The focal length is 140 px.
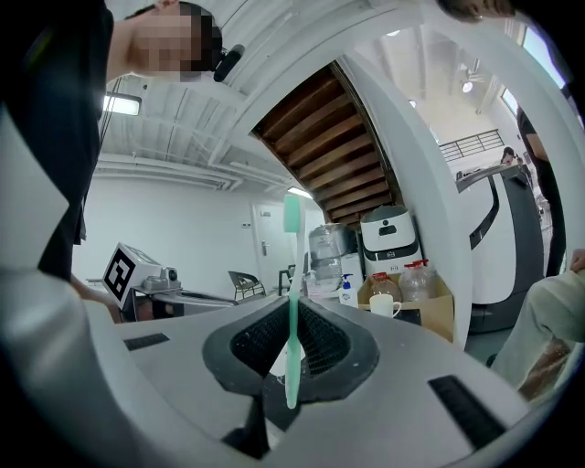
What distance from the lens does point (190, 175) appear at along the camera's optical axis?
187.6 centimetres

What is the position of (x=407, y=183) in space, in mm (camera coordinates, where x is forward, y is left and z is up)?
(1179, -1212, 517)

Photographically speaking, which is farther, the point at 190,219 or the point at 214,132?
the point at 190,219

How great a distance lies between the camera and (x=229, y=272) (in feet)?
6.878

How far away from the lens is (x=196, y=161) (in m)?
1.974

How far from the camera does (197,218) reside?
7.011 ft

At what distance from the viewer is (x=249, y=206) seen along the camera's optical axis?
116.31 inches

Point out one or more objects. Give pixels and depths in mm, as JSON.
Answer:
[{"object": "toothbrush", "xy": [291, 301], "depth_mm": 100}]

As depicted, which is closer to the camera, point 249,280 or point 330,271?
point 330,271

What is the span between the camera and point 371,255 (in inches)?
49.93

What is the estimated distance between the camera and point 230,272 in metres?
2.086

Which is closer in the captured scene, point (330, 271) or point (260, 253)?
point (330, 271)

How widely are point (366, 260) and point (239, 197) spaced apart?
2.633 m

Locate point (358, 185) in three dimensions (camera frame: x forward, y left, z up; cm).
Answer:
(192.2, -99.4, 71.0)

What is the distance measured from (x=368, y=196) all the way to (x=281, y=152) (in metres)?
1.529

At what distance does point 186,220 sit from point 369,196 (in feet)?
10.106

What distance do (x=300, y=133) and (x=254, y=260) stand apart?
2396mm

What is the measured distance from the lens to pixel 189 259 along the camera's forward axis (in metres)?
1.916
